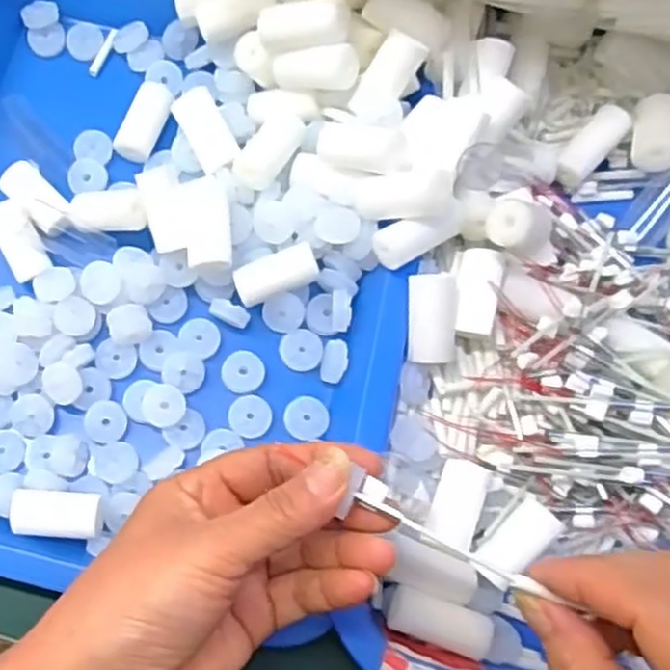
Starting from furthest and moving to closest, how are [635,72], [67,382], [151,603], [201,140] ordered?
1. [635,72]
2. [201,140]
3. [67,382]
4. [151,603]

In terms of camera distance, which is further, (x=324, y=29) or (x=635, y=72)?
(x=635, y=72)

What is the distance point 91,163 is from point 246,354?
0.444 feet

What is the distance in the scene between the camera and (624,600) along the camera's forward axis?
0.23 metres

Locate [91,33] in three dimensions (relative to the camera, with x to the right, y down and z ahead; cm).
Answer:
(-14.2, -17.3, 41.4)

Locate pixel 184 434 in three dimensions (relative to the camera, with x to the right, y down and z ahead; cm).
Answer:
(-7.5, 4.9, 35.1)

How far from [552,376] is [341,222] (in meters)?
0.12

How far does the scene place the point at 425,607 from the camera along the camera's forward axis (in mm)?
335

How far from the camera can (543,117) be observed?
42.9 cm

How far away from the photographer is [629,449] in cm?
35.6

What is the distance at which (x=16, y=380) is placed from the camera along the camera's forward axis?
13.19 inches

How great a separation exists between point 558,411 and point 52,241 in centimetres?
26.0

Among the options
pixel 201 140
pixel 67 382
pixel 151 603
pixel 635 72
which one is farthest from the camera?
pixel 635 72

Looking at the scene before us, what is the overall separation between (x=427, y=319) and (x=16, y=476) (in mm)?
206

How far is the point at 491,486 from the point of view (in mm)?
359

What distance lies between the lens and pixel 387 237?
1.177ft

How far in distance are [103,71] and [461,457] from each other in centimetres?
28.4

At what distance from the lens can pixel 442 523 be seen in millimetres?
343

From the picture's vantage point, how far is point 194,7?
0.38m

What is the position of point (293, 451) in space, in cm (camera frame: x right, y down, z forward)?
(-1.8, 4.6, 28.6)

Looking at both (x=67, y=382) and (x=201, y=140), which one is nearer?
(x=67, y=382)

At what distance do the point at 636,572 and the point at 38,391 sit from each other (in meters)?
0.26

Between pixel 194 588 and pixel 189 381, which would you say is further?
pixel 189 381
